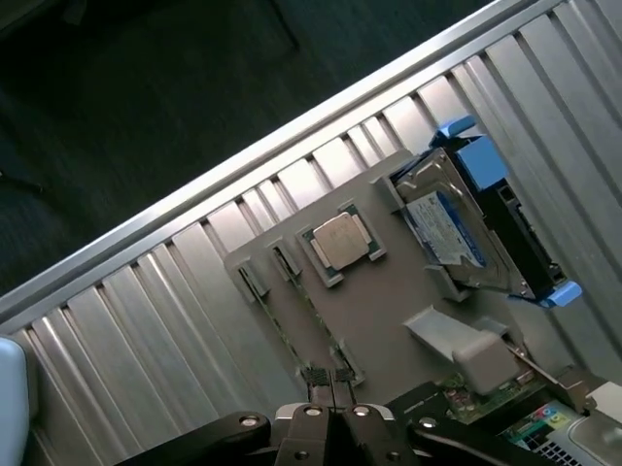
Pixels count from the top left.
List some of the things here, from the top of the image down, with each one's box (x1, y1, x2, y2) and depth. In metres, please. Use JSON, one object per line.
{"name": "light blue plastic object", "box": [430, 116, 476, 148], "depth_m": 0.205}
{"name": "light blue plastic object", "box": [457, 136, 508, 191], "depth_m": 0.209}
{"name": "cpu processor", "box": [299, 204, 384, 286], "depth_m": 0.346}
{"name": "light blue plastic object", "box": [539, 281, 582, 309], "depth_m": 0.202}
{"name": "green circuit board", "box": [437, 371, 543, 424], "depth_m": 0.288}

